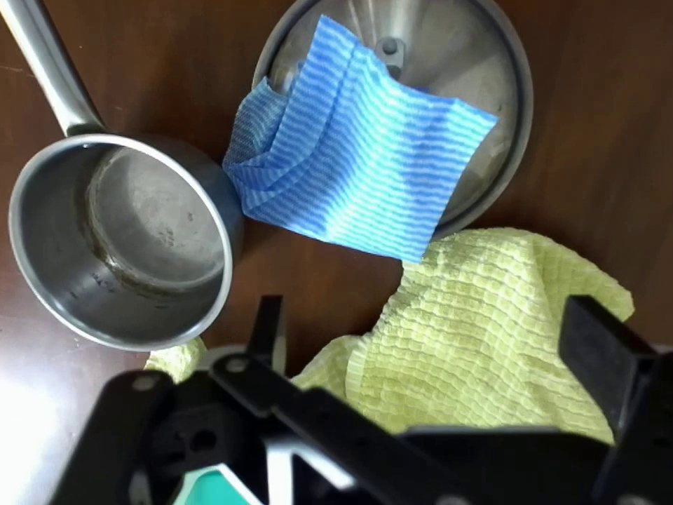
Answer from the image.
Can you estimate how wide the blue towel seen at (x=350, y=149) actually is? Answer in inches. 6.1
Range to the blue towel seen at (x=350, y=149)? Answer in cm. 33.9
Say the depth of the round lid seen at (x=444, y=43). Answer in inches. 13.6
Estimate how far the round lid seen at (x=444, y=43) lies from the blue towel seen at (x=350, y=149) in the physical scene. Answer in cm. 9.6
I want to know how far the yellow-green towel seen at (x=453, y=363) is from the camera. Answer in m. 0.381
